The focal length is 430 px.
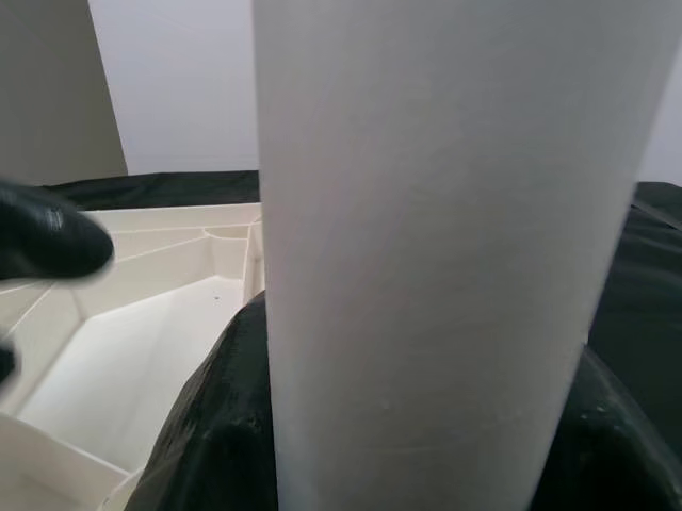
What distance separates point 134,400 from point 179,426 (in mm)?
175

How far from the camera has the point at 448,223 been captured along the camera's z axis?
0.05 meters

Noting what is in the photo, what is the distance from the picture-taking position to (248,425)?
5.7 centimetres

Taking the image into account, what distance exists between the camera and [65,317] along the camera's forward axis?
256 millimetres

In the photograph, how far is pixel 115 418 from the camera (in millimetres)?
197

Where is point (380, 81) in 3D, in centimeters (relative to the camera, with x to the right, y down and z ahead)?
(0.4, -1.7, 4.4)

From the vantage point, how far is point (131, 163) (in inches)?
23.22

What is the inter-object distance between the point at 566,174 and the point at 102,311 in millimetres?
293

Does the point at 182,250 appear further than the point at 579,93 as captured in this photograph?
Yes

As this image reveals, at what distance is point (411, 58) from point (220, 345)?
5.1 centimetres

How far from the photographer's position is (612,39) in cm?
4.4

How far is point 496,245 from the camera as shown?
0.05 meters

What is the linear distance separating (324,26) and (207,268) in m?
0.29

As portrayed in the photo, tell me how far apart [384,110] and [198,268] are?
28.5 cm

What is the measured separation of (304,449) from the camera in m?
0.06

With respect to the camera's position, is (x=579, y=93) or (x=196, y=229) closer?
(x=579, y=93)

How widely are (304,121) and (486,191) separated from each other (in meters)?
0.02

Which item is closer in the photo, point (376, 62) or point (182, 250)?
point (376, 62)

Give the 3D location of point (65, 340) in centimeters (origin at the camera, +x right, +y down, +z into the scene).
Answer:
(-15.9, 5.2, 24.7)

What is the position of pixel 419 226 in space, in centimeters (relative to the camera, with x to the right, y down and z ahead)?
(0.9, -0.3, 4.9)

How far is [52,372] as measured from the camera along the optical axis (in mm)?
225
